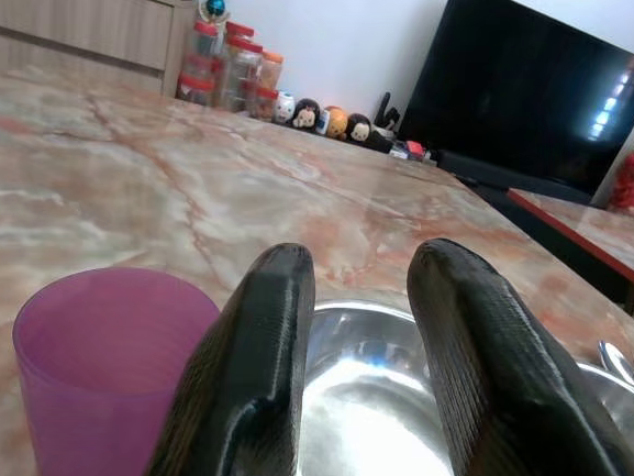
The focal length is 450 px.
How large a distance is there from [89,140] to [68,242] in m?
0.24

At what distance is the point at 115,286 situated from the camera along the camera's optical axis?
18.9cm

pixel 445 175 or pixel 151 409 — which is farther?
pixel 445 175

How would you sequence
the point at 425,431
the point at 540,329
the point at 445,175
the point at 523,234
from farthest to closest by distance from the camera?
1. the point at 445,175
2. the point at 523,234
3. the point at 425,431
4. the point at 540,329

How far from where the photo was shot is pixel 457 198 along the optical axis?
80.3 centimetres

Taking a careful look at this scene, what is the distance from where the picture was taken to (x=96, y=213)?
39.1cm

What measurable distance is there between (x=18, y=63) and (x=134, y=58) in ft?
0.84

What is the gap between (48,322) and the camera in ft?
0.53

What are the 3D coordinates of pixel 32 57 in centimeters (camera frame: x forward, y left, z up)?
(102.5, 65.2, 41.3)

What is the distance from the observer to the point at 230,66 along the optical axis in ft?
4.59

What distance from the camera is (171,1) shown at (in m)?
1.01

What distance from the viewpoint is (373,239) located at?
514mm

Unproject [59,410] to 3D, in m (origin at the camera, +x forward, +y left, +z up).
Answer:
(0.139, 0.079, -0.053)

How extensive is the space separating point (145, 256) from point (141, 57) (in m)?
0.88

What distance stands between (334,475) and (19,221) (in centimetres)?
30.1

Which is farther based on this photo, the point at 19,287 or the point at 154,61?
the point at 154,61

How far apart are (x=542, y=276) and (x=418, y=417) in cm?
38.9

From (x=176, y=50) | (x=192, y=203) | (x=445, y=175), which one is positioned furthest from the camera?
(x=176, y=50)

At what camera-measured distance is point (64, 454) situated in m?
0.15

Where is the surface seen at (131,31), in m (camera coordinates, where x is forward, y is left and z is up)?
(1.027, 0.429, 0.477)

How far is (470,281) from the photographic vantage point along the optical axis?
0.246 ft

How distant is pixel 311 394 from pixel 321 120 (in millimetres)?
1521

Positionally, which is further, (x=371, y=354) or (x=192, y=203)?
(x=192, y=203)
